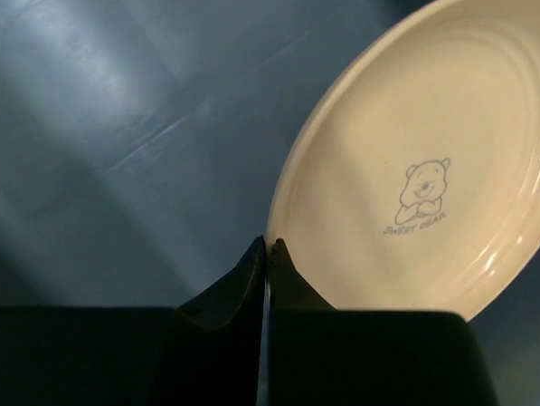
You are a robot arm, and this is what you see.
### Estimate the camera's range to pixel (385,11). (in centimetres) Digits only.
26.1

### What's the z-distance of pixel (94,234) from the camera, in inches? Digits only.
9.8

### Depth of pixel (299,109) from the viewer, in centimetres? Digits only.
26.7

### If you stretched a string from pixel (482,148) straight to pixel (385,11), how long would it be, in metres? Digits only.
0.142

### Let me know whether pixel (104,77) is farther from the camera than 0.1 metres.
yes

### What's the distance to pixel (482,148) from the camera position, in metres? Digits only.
0.182

